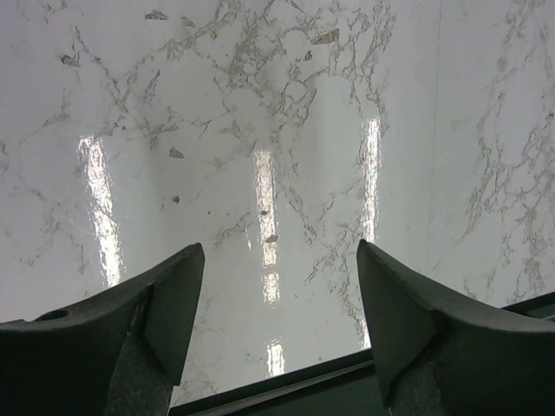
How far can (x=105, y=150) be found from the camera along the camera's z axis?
0.231 meters

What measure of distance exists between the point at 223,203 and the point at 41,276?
0.448 feet

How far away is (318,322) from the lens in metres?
0.325

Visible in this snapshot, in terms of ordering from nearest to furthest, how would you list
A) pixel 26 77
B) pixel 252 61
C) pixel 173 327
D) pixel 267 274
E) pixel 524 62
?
1. pixel 173 327
2. pixel 26 77
3. pixel 252 61
4. pixel 267 274
5. pixel 524 62

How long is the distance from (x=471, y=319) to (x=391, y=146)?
25.9cm

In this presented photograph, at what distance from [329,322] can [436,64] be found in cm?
26.1

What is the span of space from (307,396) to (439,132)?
11.45 inches

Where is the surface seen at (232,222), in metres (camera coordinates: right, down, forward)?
(-0.040, 0.010, 0.273)

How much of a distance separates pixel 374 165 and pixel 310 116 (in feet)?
0.253

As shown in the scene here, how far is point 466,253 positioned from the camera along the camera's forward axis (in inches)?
14.67

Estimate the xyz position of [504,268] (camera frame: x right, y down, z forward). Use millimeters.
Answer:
(265, 70, 401)

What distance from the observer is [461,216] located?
1.175 ft

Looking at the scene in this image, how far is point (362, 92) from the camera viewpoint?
287 millimetres

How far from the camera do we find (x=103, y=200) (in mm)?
238

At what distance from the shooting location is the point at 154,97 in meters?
0.234

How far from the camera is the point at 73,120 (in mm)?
221

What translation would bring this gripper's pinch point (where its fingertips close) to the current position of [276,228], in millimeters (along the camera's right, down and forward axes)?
(-4, -3, 138)

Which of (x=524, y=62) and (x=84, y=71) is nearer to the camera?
(x=84, y=71)

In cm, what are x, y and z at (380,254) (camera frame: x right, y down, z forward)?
(3.7, 1.7, 12.8)

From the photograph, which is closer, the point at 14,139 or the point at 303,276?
the point at 14,139

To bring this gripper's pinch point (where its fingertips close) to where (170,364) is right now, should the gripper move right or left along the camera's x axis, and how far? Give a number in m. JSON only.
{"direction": "left", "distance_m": 0.034}

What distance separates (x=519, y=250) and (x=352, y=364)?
245 mm

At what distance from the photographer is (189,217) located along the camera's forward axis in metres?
0.261

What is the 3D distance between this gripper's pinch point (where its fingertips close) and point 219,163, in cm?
13.1

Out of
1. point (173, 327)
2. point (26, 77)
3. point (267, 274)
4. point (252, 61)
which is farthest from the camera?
point (267, 274)

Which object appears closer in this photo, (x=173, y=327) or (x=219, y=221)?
(x=173, y=327)

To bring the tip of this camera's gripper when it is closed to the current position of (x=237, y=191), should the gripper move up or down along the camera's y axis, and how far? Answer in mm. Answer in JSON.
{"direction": "up", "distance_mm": 33}
